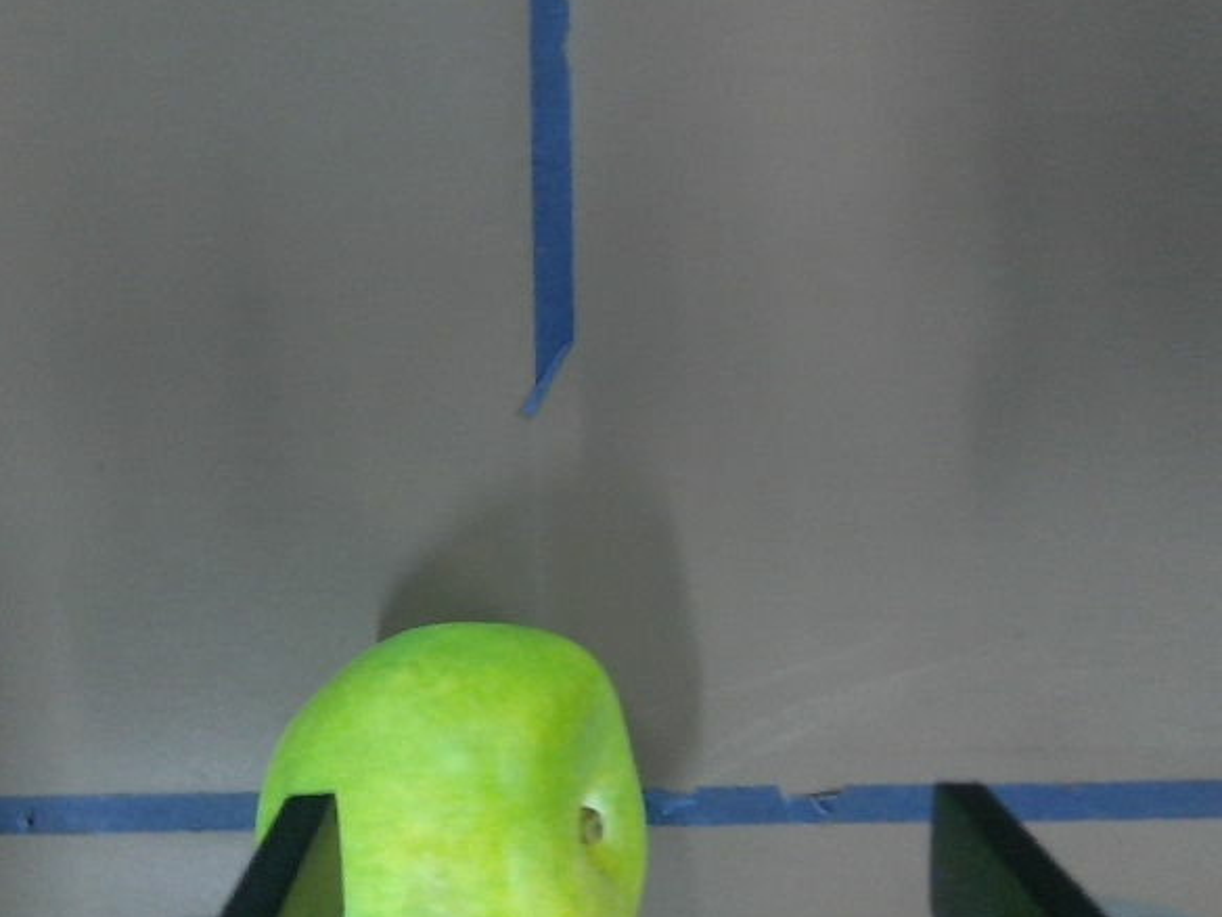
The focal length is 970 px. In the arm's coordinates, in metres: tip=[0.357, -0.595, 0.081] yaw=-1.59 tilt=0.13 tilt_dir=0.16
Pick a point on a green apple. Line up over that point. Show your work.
Green apple: at (471, 750)
Going straight down, the gripper lands at: (618, 733)
Error right in the picture: about -0.028 m
Error up in the picture: about 0.003 m
Picture right, in the arm's axes = (cos(yaw), sin(yaw)) = (cos(-1.59), sin(-1.59)) = (-0.019, -1.000)
Picture up, in the arm's axes = (-sin(yaw), cos(yaw)) = (1.000, -0.019)
Move = error right * picture right + error up * picture up = -0.028 * (-0.019, -1.000) + 0.003 * (1.000, -0.019) = (0.004, 0.028) m
Goal = tip + move = (0.357, -0.595) + (0.004, 0.028) = (0.361, -0.567) m
Length of the move = sqrt(0.004^2 + 0.028^2) = 0.028 m
Lined up to begin with (within 0.02 m)? 0.028 >= 0.02, so no
